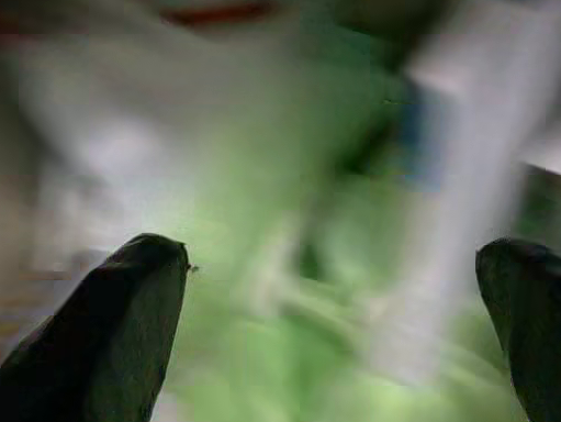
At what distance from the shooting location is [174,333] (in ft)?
0.330

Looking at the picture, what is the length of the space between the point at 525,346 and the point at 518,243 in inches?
0.82

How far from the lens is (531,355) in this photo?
0.078m

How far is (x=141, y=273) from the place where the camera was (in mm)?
75

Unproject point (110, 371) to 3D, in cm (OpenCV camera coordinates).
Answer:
(-2.3, 2.2, 6.2)

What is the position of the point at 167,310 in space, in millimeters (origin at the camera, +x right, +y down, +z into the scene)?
(-23, 20, 91)

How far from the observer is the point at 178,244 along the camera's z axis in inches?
3.90

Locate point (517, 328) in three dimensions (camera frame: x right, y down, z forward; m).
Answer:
(0.046, 0.023, 0.083)

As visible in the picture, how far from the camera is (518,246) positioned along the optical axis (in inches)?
3.42

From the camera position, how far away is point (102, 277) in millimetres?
73

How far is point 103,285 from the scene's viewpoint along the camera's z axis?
71 mm

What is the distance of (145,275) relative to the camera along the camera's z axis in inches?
2.97

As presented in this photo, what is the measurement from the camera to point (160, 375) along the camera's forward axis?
0.091 metres
